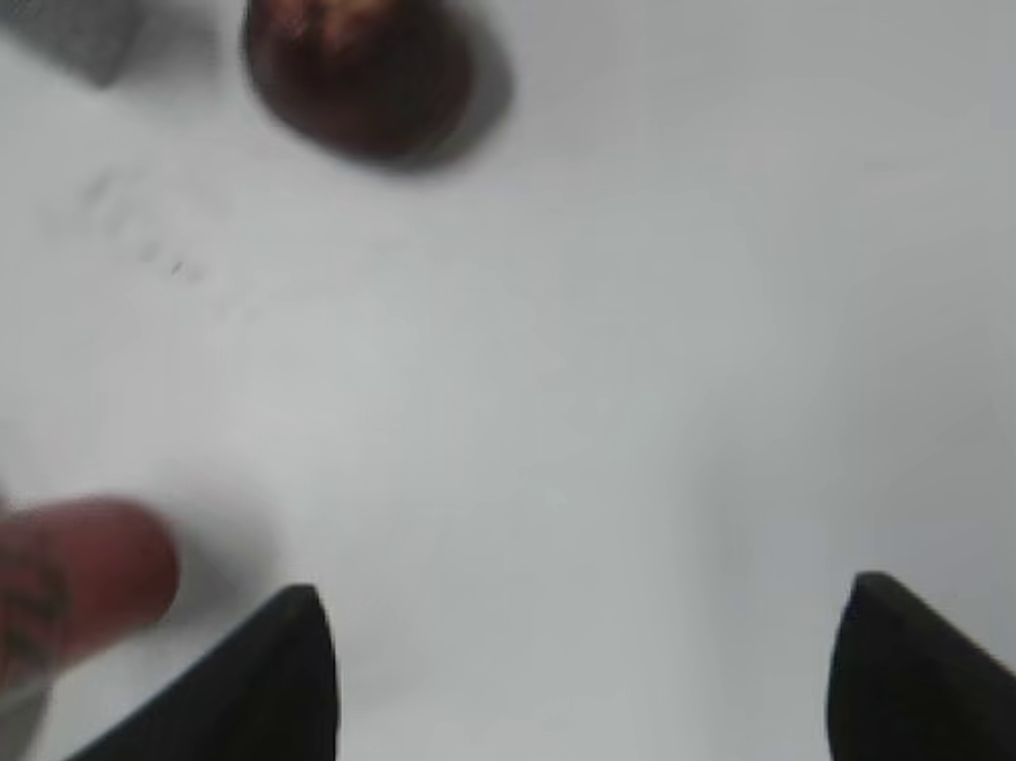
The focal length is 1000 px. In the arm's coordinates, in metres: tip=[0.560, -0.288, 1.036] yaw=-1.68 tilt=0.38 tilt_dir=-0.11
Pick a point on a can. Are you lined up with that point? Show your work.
Can: pixel (41, 594)
Spot straight below the gripper: (579, 494)
Error right in the image ≈ -0.154 m
Error up in the image ≈ -0.021 m
Image right, in the arm's axes = (cos(yaw), sin(yaw)) = (cos(-1.68), sin(-1.68)) = (-0.109, -0.994)
Image up, in the arm's axes = (-sin(yaw), cos(yaw)) = (0.994, -0.109)
Move = error right × image right + error up × image up = -0.154 × (-0.109, -0.994) + (-0.021) × (0.994, -0.109) = (-0.004, 0.155) m
New position = tip + move = (0.560, -0.288) + (-0.004, 0.155) = (0.556, -0.133) m
Length of the move = √((-0.004)² + 0.155²) = 0.155 m
Lined up (within 0.02 m)? 0.155 ≥ 0.02, so no
